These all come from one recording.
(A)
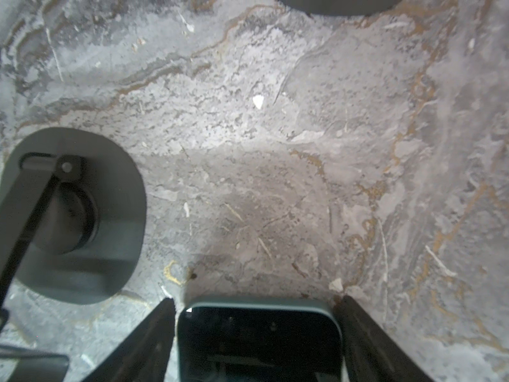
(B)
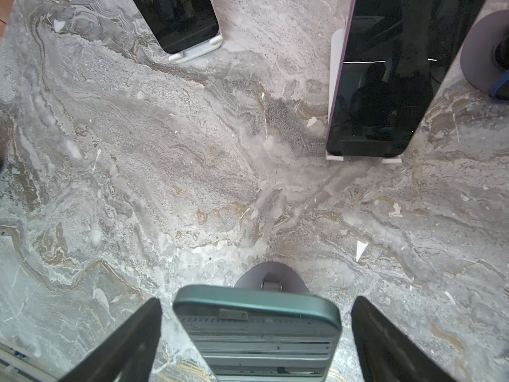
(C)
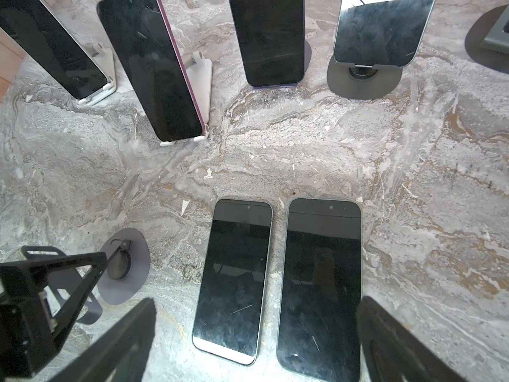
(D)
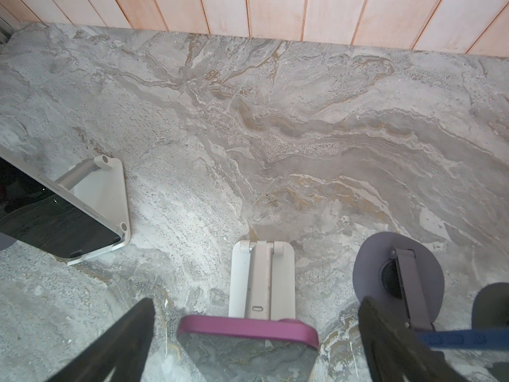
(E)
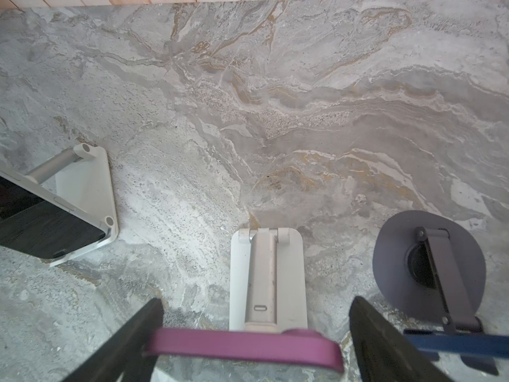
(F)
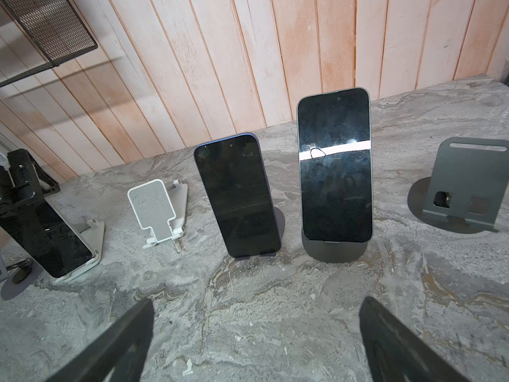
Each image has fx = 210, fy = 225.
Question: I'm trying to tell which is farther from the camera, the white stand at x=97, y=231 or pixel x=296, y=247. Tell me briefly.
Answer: The white stand at x=97, y=231 is deeper.

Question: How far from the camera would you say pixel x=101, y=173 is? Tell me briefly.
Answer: It's roughly 63.0 centimetres from the lens.

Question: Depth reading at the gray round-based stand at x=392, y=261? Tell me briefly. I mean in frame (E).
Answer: Roughly 18.4 centimetres from the viewpoint.

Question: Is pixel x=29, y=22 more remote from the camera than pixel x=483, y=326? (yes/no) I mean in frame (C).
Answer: yes

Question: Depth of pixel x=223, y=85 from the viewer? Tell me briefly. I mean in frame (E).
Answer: Maybe 25.4 centimetres.

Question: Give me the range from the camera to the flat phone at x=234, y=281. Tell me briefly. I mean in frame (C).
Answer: Around 22.5 centimetres.

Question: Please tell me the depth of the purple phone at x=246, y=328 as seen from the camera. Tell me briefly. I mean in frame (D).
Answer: That's 10.1 centimetres.

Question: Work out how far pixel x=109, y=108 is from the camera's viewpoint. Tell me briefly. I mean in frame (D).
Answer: 31.4 centimetres, roughly.

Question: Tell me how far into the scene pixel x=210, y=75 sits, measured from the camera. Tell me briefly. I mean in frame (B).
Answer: Pixel x=210, y=75 sits about 25.7 centimetres away.

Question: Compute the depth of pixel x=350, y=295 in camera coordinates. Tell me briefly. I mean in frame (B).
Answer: 20.9 centimetres or so.

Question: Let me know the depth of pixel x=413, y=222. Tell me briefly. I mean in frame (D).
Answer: About 22.7 centimetres from the camera.

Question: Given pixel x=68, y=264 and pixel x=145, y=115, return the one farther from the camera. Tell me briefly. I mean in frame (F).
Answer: Pixel x=145, y=115, it's more distant.

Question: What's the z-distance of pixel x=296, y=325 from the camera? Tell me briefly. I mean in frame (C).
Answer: Approximately 20.0 centimetres.

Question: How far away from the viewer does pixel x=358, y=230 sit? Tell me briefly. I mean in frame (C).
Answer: It's about 20.2 centimetres away.

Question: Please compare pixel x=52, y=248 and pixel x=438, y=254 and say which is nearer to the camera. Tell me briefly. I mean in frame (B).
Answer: Pixel x=438, y=254 is nearer.

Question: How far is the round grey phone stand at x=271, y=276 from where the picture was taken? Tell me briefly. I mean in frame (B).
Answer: About 22.3 centimetres from the camera.

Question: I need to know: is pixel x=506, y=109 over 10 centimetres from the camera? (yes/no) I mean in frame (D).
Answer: yes

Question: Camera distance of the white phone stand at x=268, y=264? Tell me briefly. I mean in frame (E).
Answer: The depth is 16.4 centimetres.

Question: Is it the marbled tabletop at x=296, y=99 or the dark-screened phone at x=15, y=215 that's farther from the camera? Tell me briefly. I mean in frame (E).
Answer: The marbled tabletop is farther.

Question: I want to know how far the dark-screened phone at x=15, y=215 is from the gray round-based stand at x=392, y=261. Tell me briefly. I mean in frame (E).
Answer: It comes to 30.7 centimetres.

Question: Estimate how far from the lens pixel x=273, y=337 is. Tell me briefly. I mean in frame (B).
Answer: Maybe 9.5 centimetres.

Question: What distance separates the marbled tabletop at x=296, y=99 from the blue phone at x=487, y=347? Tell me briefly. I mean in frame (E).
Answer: Roughly 21.9 centimetres.

